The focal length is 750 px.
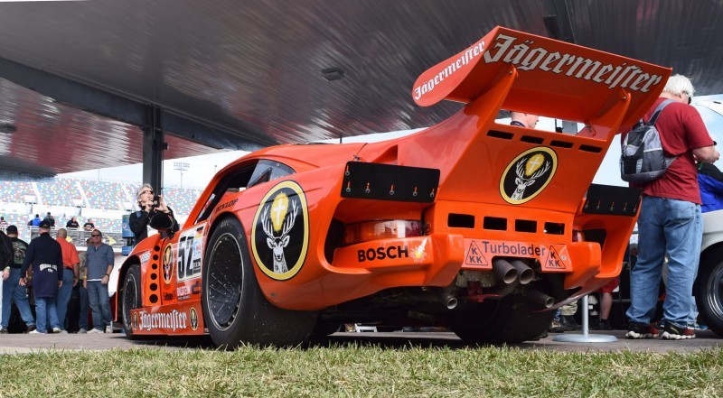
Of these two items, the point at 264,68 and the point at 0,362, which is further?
the point at 264,68

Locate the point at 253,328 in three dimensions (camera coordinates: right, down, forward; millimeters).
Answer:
(-587, 707, 4094)

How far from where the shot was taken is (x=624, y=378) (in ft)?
7.82

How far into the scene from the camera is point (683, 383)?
2266 millimetres

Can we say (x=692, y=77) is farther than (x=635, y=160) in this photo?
Yes

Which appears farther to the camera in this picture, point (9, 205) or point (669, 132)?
point (9, 205)

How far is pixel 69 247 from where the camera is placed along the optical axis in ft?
41.4

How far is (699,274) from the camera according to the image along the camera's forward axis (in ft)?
19.0

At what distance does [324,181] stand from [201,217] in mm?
1968

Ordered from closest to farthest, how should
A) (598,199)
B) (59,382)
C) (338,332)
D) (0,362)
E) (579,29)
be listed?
1. (59,382)
2. (0,362)
3. (598,199)
4. (338,332)
5. (579,29)

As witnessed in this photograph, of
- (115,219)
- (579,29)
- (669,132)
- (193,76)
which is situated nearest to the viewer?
(669,132)

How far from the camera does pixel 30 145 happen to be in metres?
19.8

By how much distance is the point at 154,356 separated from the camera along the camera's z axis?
141 inches

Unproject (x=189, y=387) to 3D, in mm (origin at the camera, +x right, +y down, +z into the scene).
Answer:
(-546, 599, 2391)

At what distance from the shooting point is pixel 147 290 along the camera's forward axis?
5.70 metres

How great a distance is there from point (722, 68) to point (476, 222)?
11.5 meters

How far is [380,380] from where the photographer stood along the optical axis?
250cm

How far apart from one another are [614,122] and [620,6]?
746cm

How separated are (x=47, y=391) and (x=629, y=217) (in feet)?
10.8

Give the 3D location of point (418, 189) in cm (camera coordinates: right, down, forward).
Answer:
(28, -5, 362)

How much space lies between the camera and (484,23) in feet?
36.4

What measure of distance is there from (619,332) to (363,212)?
427 cm

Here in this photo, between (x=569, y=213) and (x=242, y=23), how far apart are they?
7.84 meters
